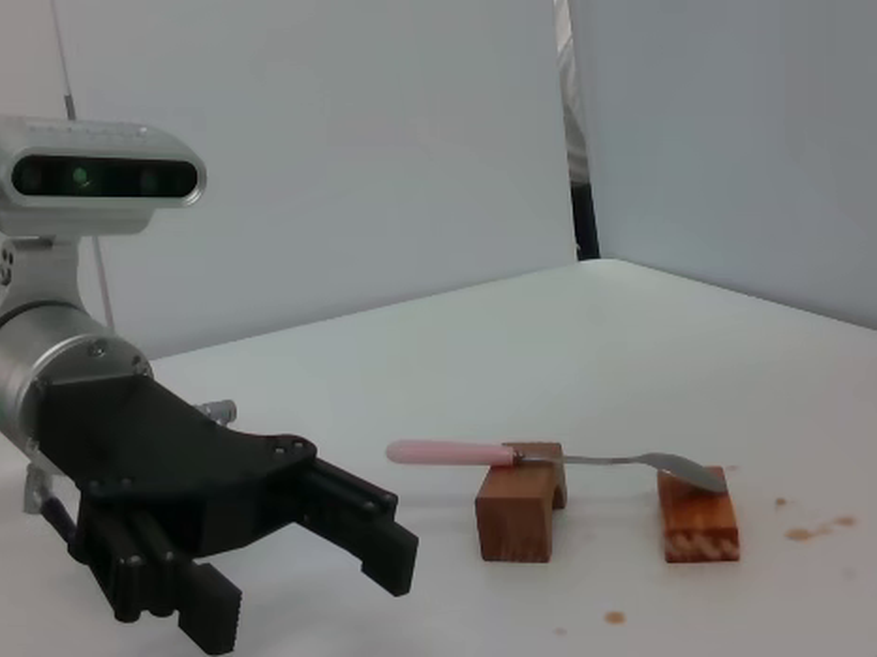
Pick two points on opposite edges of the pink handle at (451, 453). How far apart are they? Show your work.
Physical size ≈ 6.1 cm
Endpoints: (387, 453), (515, 453)
Apparent size = 515 - 387 = 128 px
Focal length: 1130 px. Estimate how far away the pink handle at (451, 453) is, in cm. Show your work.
Depth = focal length × physical size / apparent size = 1130 × 6.1 / 128 = 53.9 cm
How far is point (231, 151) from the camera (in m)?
0.875
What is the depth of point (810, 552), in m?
0.469
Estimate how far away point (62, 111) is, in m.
0.826
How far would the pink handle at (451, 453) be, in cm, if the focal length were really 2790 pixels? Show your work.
Depth = focal length × physical size / apparent size = 2790 × 6.1 / 128 = 133.0 cm
